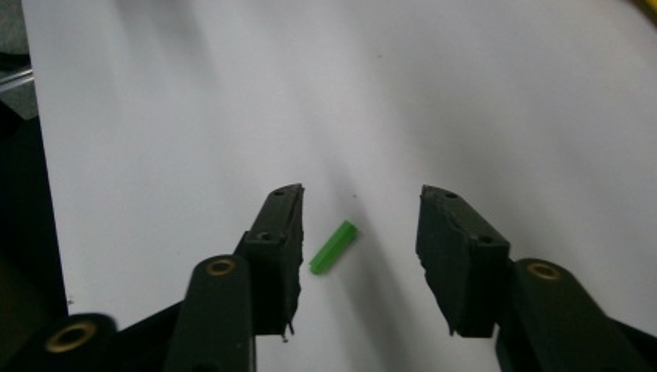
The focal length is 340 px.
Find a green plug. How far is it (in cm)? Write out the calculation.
Location: (343, 236)
Edge pixels: (313, 273), (352, 225)
Size in the image = √((352 − 313)² + (273 − 225)²) = 62 px
Actual size ≈ 2.5 cm
Depth = focal length × actual size ÷ size in the image = 340 × 2.5 ÷ 62 = 13.7 cm
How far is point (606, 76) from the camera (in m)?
0.154
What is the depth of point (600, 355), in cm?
4.7
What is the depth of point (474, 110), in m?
0.153
